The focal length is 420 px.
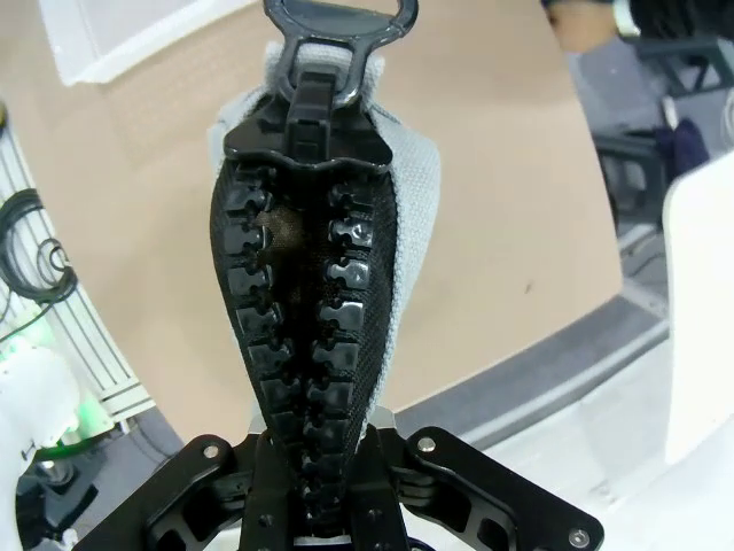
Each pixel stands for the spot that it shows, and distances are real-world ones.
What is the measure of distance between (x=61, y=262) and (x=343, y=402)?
0.57 metres

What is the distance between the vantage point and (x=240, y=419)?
0.46 m

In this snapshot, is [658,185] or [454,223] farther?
[658,185]

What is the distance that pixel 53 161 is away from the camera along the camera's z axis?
14.71 inches

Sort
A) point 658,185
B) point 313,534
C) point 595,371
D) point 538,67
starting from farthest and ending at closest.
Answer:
point 595,371
point 658,185
point 538,67
point 313,534

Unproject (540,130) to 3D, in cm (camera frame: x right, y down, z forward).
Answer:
(18.1, -15.9, 37.6)

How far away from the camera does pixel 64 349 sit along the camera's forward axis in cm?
50.9

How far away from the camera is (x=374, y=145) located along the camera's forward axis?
0.309 ft

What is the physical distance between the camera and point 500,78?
0.36 m

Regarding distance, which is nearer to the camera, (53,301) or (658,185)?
(53,301)

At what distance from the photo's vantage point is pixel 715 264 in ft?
1.27

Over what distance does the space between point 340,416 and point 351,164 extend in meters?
0.05

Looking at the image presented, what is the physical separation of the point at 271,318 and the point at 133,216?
38.9cm

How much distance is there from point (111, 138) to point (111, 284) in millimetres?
160

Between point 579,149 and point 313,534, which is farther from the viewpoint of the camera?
point 579,149

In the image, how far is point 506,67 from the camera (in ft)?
1.18

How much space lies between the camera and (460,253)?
41.8 centimetres

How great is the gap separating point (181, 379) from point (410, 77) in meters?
0.41

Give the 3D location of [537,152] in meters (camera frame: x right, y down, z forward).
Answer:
(0.179, -0.137, 0.384)

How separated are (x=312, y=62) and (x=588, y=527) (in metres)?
0.13

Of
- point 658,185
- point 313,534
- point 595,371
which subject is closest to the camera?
point 313,534

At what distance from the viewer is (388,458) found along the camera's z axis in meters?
0.10

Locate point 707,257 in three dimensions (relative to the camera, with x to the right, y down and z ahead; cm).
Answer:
(42.3, -3.7, 38.6)
